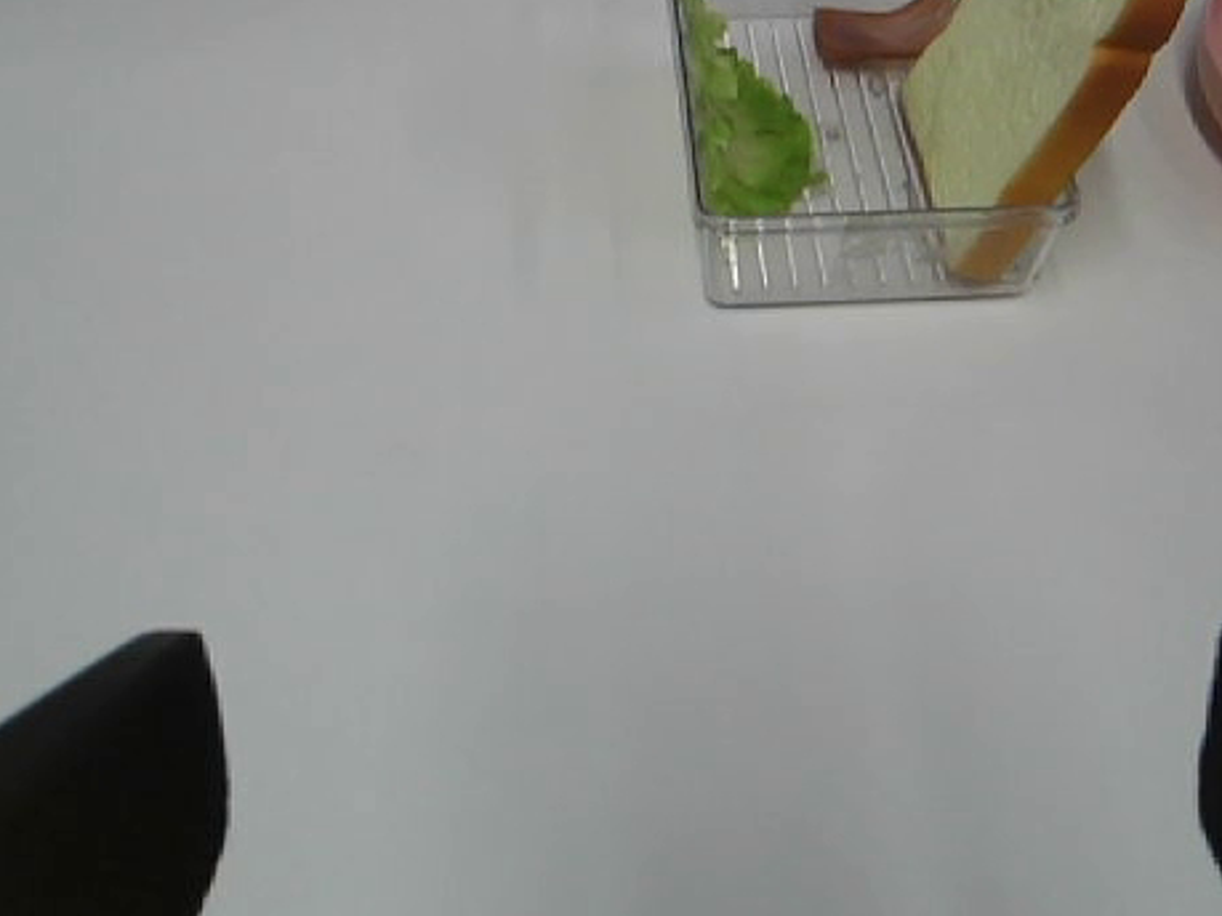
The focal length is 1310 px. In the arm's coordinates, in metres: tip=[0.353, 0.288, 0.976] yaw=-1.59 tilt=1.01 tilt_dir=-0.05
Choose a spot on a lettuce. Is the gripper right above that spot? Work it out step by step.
Lettuce: at (741, 110)
Going straight down, the gripper lands: below the image
Offset right in the image ≈ 0.031 m
Offset up in the image ≈ 0.358 m
Image right, in the arm's axes = (cos(yaw), sin(yaw)) = (cos(-1.59), sin(-1.59)) = (-0.019, -1.000)
Image up, in the arm's axes = (-sin(yaw), cos(yaw)) = (1.000, -0.019)
Move = offset right × image right + offset up × image up = 0.031 × (-0.019, -1.000) + 0.358 × (1.000, -0.019) = (0.357, -0.038) m
Goal = tip + move = (0.353, 0.288) + (0.357, -0.038) = (0.710, 0.250) m
Length of the move = √(0.357² + (-0.038)²) = 0.359 m
Lined up (within 0.02 m)? 0.359 ≥ 0.02, so no
